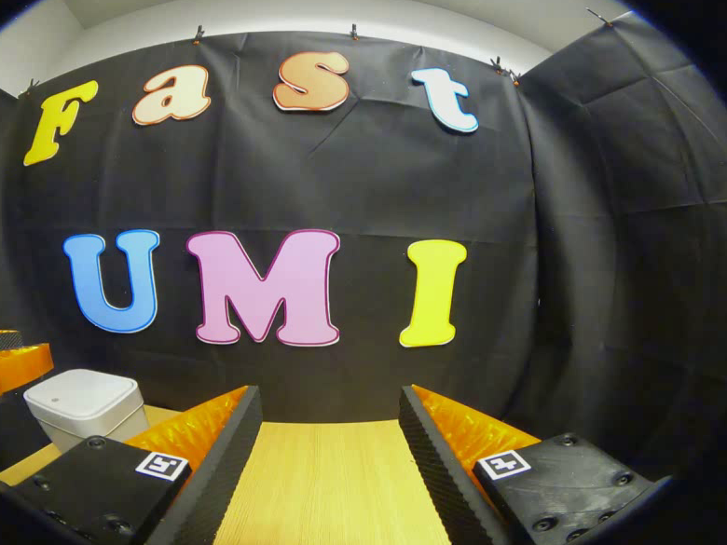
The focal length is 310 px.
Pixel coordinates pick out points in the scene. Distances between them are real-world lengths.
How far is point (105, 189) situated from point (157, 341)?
48.1 cm

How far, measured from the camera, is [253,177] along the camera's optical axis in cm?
59.5

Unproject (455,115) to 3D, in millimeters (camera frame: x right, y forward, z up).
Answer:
(270, 692, 481)

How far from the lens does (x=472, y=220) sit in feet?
2.340

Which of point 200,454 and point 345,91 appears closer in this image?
point 200,454

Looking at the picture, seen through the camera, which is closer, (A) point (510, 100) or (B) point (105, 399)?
(B) point (105, 399)

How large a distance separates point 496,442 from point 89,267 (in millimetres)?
889

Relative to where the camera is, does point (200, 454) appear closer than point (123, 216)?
Yes

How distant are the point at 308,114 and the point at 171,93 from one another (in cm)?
38.7

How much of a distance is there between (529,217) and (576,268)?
0.703ft

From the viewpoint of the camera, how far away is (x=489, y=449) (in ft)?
0.273

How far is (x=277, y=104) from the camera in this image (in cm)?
59.2

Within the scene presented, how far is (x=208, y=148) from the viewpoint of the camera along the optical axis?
1.858ft

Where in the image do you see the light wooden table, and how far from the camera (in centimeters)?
(324, 497), 45.2 centimeters

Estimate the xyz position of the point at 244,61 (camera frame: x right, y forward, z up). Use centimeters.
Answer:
(-28.5, 55.7, 64.1)

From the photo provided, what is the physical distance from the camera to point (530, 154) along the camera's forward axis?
0.751 metres

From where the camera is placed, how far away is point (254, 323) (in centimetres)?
65.2

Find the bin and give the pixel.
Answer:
[82,403]

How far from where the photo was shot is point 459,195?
70.1 cm
